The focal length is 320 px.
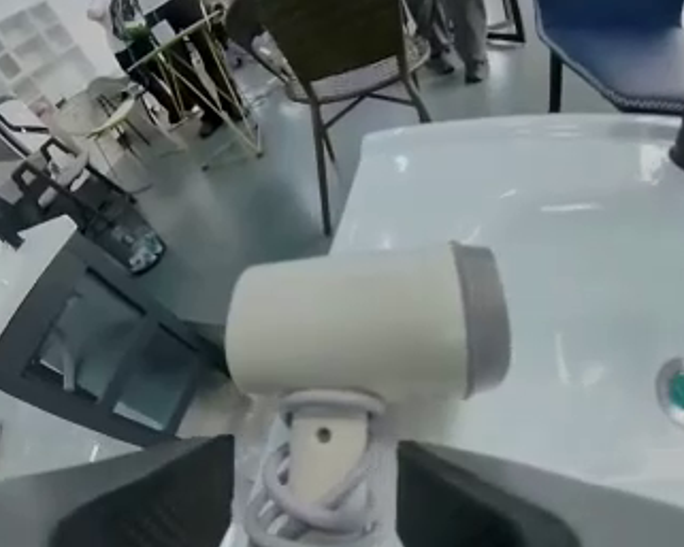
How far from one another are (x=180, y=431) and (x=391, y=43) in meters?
1.385

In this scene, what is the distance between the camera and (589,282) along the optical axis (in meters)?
0.192

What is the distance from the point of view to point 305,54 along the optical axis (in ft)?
2.044

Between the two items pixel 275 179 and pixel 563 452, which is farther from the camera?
pixel 275 179

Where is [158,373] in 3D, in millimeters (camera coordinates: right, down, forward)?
(-642, 353, 993)

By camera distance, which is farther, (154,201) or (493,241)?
(154,201)

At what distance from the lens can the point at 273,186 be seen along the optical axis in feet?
4.439

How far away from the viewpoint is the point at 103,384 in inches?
29.15

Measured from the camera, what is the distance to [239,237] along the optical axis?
119.6 centimetres

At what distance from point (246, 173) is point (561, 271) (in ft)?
5.081

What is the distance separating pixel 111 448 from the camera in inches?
46.40

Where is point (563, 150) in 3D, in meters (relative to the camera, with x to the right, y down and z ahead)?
(0.202, -0.112, 0.254)

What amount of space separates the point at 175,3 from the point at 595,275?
7.945 ft

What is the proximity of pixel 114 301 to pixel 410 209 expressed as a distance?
869 mm

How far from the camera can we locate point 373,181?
296 millimetres

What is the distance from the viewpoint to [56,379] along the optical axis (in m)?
0.844

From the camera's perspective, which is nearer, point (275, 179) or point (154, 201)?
point (275, 179)
